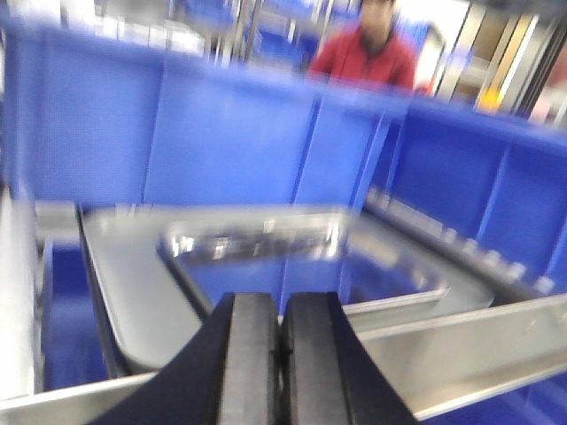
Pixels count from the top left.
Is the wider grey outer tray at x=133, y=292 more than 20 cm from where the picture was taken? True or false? True
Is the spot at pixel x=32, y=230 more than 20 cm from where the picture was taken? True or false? True
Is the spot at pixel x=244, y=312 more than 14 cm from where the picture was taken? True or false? False
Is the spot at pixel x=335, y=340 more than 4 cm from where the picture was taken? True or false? True
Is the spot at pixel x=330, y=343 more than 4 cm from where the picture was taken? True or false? True
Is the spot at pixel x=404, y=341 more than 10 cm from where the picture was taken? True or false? True
